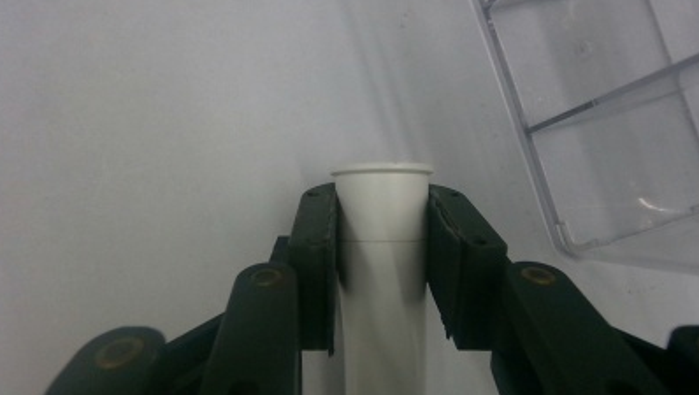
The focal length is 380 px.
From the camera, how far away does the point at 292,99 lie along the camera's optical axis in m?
0.113

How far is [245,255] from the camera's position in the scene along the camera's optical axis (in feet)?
0.355

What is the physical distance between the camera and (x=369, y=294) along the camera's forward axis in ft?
0.257

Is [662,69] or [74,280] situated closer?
[74,280]

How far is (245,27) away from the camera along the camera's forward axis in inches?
4.46

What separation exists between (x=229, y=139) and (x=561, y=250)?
0.105 meters

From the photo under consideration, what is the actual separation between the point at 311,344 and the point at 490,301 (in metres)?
0.035

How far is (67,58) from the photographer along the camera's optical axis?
0.108m

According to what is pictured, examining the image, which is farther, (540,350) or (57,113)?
(57,113)

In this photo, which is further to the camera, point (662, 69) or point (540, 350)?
point (662, 69)

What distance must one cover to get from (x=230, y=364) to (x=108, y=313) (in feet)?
0.248

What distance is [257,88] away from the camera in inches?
4.41

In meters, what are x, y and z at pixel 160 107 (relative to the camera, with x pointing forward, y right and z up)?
(0.109, -0.054, 0.026)

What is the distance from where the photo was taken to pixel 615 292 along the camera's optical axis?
0.383ft

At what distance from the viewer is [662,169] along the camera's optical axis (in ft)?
0.397

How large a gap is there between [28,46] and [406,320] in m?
0.126

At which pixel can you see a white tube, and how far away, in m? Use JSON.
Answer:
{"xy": [380, 202], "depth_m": 0.078}

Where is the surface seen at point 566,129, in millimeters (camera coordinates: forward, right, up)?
(119, 68, 22)
